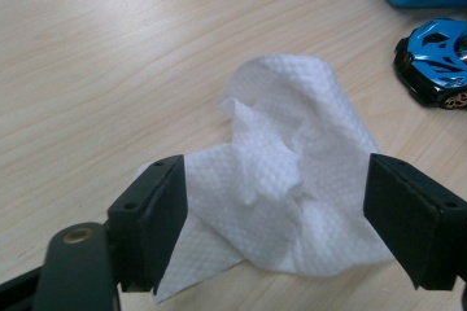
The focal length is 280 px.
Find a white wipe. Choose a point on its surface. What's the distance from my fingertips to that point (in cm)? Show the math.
Where the fingertips would meet: at (273, 174), depth ≈ 11.4 cm
White wipe: at (276, 182), depth ≈ 11.0 cm
Ahead = object depth - fingertip depth = 11.0 - 11.4 = -0.4 cm
Right of the fingertips ≈ 0.1 cm
Down from the fingertips ≈ 0.3 cm
Distance = √(ahead² + right² + down²) = √((-0.4)² + 0.1² + 0.3²) = 0.5 cm
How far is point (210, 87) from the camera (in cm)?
18.1
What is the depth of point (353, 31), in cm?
22.5
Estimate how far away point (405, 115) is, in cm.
19.2
